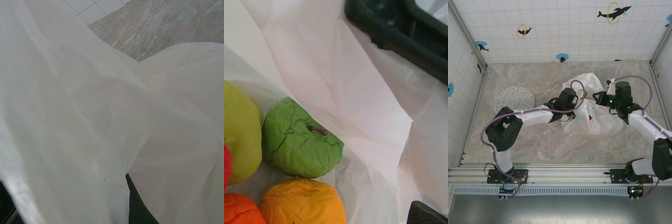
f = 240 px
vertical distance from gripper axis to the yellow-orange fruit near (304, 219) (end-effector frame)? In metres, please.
down: 0.048
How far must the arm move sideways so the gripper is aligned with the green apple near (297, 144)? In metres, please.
left: 0.010
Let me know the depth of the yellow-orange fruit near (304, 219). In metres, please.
0.154
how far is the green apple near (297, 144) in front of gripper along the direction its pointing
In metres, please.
0.081
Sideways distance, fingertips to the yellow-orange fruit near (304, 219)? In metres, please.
left: 0.004
